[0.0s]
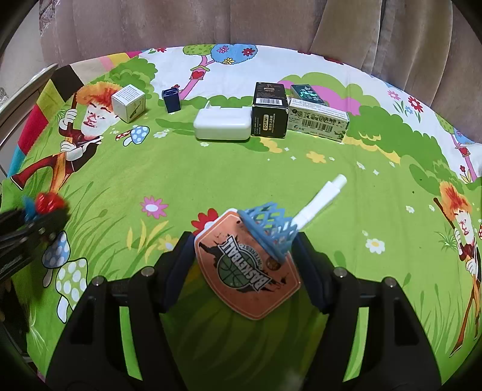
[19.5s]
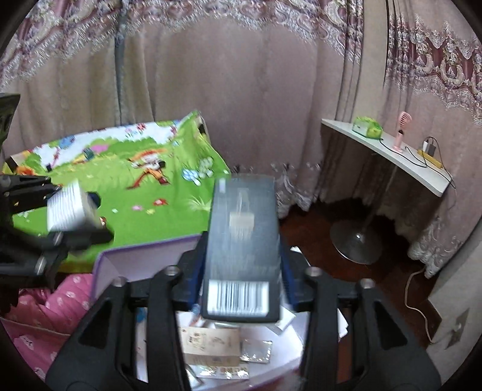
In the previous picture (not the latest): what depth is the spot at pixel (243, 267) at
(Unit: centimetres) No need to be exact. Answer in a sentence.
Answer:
The spot at pixel (243, 267) sits about 10 cm away.
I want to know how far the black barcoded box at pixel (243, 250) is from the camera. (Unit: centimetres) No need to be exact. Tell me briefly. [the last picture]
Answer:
Estimated at 10 cm.
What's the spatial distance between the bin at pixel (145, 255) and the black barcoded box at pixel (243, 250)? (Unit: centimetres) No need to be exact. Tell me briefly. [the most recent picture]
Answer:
approx 26 cm
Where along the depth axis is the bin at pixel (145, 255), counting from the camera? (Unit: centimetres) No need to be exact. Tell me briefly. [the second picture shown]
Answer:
Maybe 28 cm.
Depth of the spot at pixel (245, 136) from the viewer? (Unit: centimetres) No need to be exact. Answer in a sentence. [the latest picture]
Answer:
It's about 81 cm away.
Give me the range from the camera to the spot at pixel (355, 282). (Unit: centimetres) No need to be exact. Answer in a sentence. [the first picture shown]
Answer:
The depth is 6 cm.
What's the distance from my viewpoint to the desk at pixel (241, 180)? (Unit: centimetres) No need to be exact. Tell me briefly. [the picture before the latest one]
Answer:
Approximately 16 cm.
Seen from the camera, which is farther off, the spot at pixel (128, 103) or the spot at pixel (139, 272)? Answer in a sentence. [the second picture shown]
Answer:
That would be the spot at pixel (128, 103).
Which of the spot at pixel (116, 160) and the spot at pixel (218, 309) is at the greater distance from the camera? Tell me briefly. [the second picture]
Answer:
the spot at pixel (116, 160)
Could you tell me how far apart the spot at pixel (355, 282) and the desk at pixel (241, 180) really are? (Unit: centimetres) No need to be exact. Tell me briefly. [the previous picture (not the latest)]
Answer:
Close to 12 cm.
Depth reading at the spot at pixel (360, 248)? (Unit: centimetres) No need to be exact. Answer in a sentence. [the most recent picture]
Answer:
It's 104 cm away.
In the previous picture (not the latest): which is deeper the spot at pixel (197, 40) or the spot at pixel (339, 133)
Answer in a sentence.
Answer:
The spot at pixel (197, 40), it's more distant.
